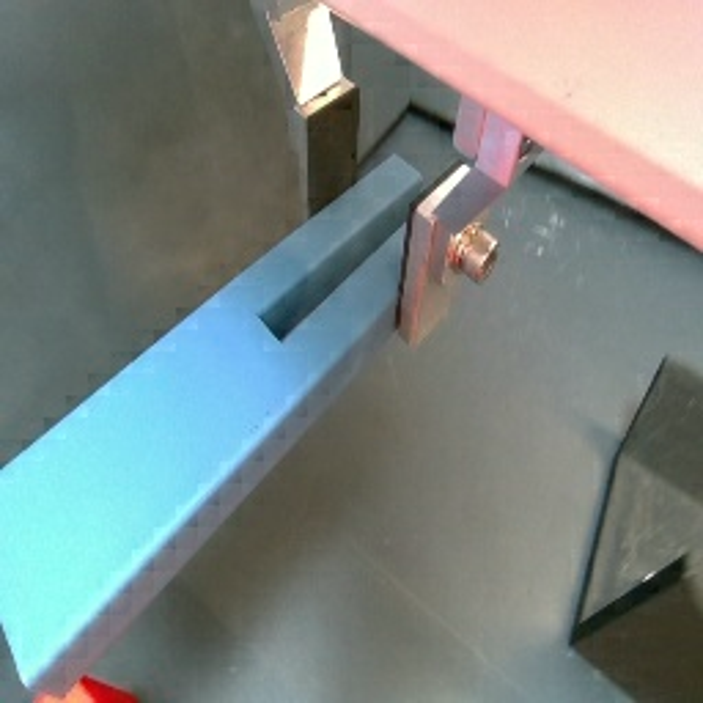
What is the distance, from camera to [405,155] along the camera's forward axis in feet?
1.087

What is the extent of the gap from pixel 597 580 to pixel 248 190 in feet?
0.767

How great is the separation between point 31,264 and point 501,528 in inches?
9.14

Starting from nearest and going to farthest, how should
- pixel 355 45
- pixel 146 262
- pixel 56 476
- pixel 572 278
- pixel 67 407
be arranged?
1. pixel 56 476
2. pixel 67 407
3. pixel 146 262
4. pixel 572 278
5. pixel 355 45

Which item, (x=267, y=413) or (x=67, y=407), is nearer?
(x=267, y=413)

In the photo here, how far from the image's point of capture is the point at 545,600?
0.185 m

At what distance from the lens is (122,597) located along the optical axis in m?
0.087

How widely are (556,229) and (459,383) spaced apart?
0.127 m

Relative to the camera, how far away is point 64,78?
0.658 ft

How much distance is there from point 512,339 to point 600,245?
0.314ft

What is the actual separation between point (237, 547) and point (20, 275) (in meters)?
0.132

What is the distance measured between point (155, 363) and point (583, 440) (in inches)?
8.14

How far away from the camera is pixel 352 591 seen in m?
0.186

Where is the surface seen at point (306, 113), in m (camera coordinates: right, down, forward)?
(-0.011, -0.053, 0.126)

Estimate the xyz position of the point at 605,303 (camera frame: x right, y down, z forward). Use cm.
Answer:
(16.2, -2.4, 26.3)

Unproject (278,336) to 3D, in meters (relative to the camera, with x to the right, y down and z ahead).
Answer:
(-0.020, -0.004, 0.131)

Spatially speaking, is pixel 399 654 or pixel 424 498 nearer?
pixel 399 654

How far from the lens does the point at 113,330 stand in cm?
21.1

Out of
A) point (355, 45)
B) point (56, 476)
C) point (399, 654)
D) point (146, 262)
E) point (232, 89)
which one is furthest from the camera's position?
point (355, 45)

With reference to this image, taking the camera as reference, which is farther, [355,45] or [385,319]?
[355,45]

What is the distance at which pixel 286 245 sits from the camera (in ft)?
0.446

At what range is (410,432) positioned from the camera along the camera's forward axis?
0.728ft

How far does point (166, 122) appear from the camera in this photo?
0.751ft
